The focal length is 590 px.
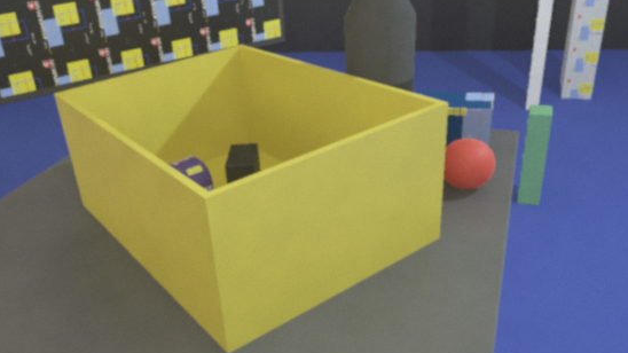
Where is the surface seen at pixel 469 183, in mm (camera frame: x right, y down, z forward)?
(203, 10, 802)

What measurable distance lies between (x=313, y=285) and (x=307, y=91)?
313 mm

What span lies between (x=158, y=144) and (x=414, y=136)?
1.377 ft

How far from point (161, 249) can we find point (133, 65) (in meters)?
0.436

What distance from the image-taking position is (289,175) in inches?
21.00

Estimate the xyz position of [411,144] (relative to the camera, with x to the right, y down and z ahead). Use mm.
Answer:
(101, -33, 632)

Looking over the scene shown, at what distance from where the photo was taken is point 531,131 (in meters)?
2.061

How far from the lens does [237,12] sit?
3.320 feet

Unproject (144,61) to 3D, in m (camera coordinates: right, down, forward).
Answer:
(-0.277, -0.189, 0.952)

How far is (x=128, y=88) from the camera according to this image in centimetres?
81.9

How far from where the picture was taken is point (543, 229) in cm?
203.3

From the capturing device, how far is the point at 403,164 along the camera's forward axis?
634 millimetres

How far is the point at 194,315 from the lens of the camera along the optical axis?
1.973ft

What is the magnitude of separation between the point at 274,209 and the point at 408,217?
0.641 feet

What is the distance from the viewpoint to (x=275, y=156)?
0.940 metres

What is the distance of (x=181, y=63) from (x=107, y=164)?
24.6 centimetres

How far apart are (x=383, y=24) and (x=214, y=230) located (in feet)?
1.174

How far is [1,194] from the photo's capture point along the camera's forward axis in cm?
244.5
